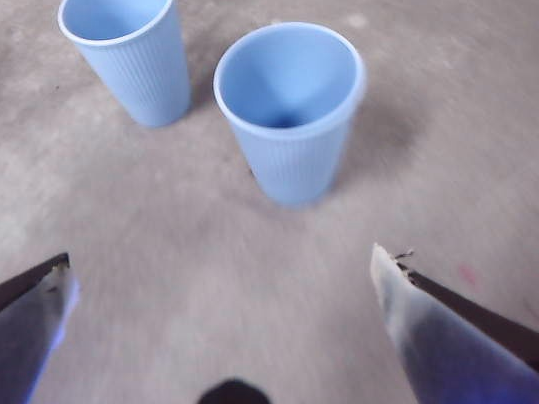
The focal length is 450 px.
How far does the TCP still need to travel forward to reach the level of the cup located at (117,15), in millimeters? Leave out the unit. 257
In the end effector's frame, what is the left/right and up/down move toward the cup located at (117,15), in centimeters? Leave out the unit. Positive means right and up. -8.4, 6.4
